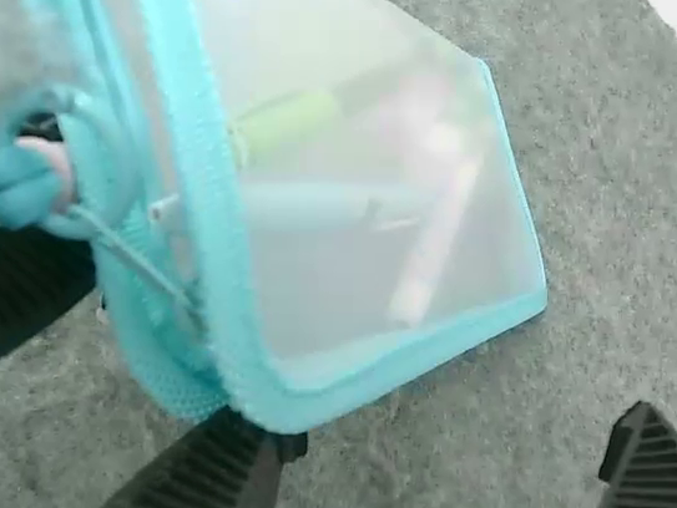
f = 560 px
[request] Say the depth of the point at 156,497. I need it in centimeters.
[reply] Approx. 8.5 centimeters
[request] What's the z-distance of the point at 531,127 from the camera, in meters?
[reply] Approx. 0.280 meters
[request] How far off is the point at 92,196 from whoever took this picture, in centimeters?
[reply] Approx. 9.5 centimeters
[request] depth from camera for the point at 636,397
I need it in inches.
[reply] Approx. 10.0 inches
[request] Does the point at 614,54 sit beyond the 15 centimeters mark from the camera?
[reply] Yep
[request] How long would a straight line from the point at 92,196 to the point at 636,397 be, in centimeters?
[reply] Approx. 24.9 centimeters
